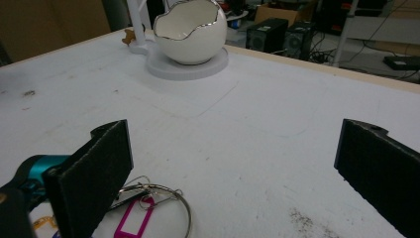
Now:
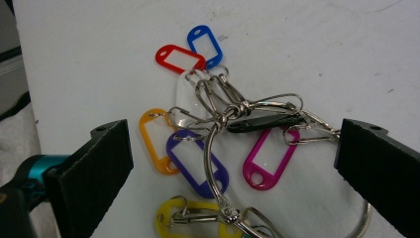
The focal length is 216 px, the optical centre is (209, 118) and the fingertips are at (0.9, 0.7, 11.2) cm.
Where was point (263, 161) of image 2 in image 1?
[129, 227]
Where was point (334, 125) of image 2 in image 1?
[176, 188]
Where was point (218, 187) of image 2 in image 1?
out of view
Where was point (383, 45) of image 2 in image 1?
[203, 133]
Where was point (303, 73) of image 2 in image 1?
[156, 161]
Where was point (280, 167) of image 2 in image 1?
[141, 227]
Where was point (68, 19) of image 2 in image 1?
out of view
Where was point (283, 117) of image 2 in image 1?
[139, 192]
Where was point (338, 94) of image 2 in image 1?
[178, 169]
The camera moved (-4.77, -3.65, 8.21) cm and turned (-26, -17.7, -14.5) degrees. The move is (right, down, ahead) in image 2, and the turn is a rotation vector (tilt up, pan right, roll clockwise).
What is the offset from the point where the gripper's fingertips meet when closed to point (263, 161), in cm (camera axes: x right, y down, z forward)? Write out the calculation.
Match in image 1: (129, 227)
Lens distortion: small
Without the rotation = (129, 227) rotated by (26, 17.7, 14.5) degrees = (194, 106)
Parallax in x = 194 - 263 = -69 px
Pixels from centre = 194 - 209 = -15 px
Depth = (focal length × move right - pixels from centre × move ahead) / parallax = (216 × (-4.77) - (-15) × 8.21) / (-69) = (-1030.32 - (-123.15)) / (-69) = -907.17 / (-69) = 13.1 cm
Right of the camera = (x - centre x) × depth / focal length = (263 - 209) × 13.1 / 216 = 3.3 cm
Down from the camera = (y - centre y) × depth / focal length = (161 - 118) × 13.1 / 216 = 2.6 cm
From the fingertips = (right, down, depth) - fingertips = (3.3, 2.6, 13.1) - (0.9, 0.7, 11.2) = (2.4, 1.9, 1.9) cm
Would the fingertips close on that exact spot? no
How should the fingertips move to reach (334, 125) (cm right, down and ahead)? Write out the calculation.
Match in image 1: (176, 188)
Lens distortion: small
Without the rotation = (176, 188) rotated by (26, 17.7, 14.5) degrees = (240, 86)
Parallax in x = 240 - 334 = -94 px
Pixels from centre = 240 - 209 = 31 px
Depth = (focal length × move right - pixels from centre × move ahead) / parallax = (216 × (-4.77) - 31 × 8.21) / (-94) = (-1030.32 - 254.51) / (-94) = -1284.83 / (-94) = 13.7 cm
Right of the camera = (x - centre x) × depth / focal length = (334 - 209) × 13.7 / 216 = 7.9 cm
Down from the camera = (y - centre y) × depth / focal length = (125 - 118) × 13.7 / 216 = 0.4 cm
From the fingertips = (right, down, depth) - fingertips = (7.9, 0.4, 13.7) - (0.9, 0.7, 11.2) = (7.0, -0.3, 2.5) cm
Would the fingertips close on that exact spot? no
